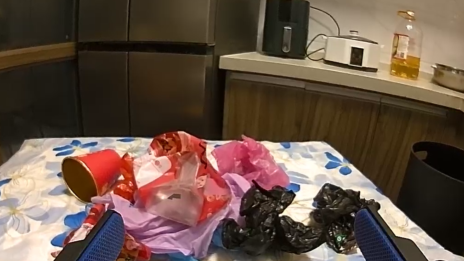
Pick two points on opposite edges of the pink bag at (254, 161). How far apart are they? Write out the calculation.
Actual span ≈ 11.6 cm
Endpoints: (215, 148), (286, 173)
Apparent span = √((286 − 215)² + (173 − 148)²) = 75 px
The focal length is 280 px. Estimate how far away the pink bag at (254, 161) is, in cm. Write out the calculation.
Depth = focal length × actual span / apparent span = 280 × 11.6 / 75 = 43.3 cm
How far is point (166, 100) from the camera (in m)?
1.065
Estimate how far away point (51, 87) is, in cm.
111.4
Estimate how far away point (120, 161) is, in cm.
41.6
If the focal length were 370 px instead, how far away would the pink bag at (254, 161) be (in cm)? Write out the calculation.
Depth = focal length × actual span / apparent span = 370 × 11.6 / 75 = 57.2 cm
